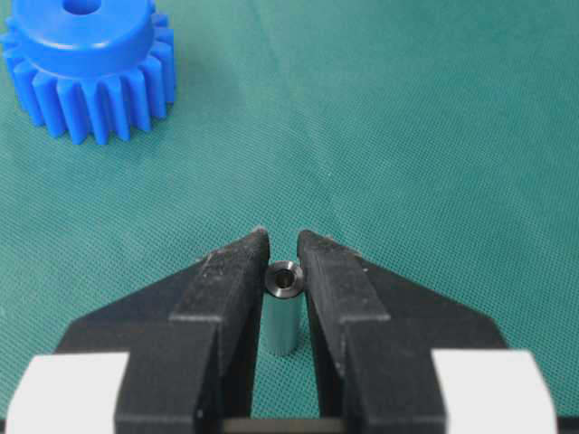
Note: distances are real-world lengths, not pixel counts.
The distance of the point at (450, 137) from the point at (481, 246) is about 57mm.
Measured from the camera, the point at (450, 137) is 265mm away.
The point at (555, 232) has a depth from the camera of 243mm.
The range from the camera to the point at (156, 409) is 65mm.
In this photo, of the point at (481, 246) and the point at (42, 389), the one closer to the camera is the point at (42, 389).
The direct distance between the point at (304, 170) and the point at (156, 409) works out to 186mm.
